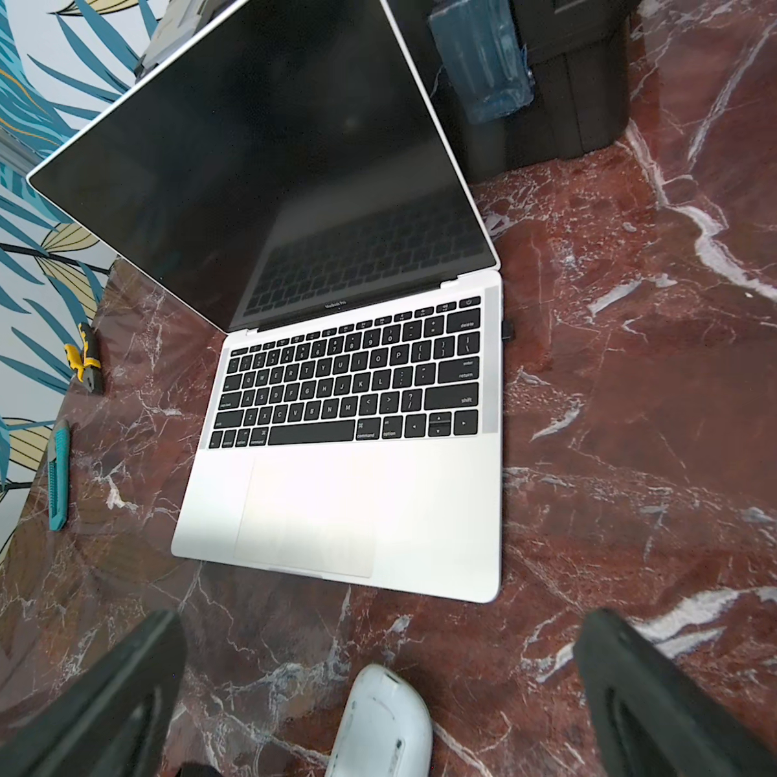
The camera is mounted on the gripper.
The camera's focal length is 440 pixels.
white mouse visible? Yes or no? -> Yes.
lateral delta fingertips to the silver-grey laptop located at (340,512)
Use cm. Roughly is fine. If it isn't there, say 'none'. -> 3 centimetres left, roughly.
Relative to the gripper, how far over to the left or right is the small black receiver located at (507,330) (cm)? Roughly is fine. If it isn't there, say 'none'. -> Probably 9 centimetres right.
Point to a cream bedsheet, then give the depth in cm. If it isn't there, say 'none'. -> none
